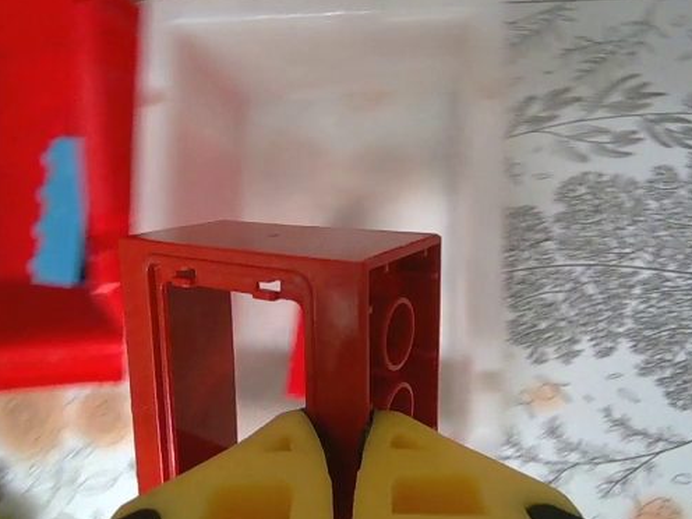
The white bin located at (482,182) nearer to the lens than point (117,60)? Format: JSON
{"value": true}
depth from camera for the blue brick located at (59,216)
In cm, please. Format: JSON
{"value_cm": 23.1}
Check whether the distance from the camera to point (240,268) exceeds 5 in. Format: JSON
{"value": false}
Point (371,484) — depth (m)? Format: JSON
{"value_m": 0.069}
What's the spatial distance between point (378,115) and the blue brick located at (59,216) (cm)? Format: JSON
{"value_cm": 14.8}
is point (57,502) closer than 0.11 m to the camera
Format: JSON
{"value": false}
